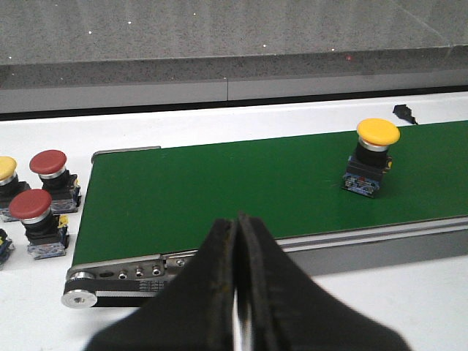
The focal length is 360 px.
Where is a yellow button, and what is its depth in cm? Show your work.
Position in the image: (376, 131)
Endpoints: (357, 131), (398, 131)
Apparent size = 398 - 357 = 41 px
True size: about 3.7 cm
Depth = focal length * true size / apparent size = 360 * 3.7 / 41 = 32.5 cm
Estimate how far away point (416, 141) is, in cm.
44.2
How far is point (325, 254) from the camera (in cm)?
39.8
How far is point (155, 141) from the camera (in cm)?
54.7
